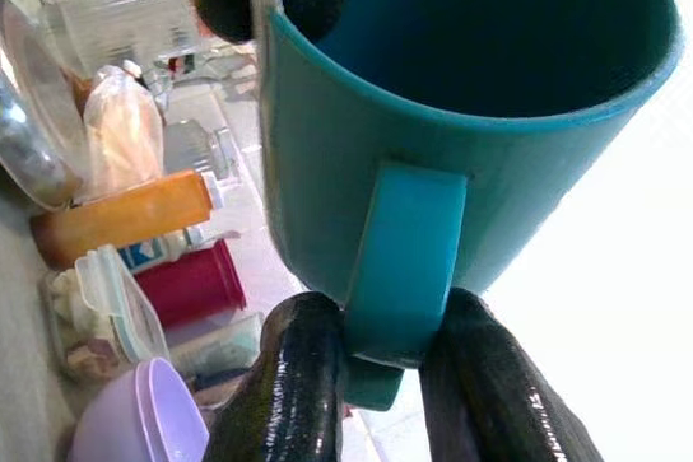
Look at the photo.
To reach the food container at column 103, row 325, which way would the handle need to slide across the image, right or left?
Answer:
Left.
The food container at column 103, row 325 is where the teal mug has to end up. Which way does it move, left or right?
Answer:
Left.
Starting from the teal mug, which way in the image do you go to reach the food container at column 103, row 325: up or down?
Answer:
Down.
Which is it for the food container at column 103, row 325 to reach the teal mug: farther from the camera, or closer to it?
Answer:
Closer.
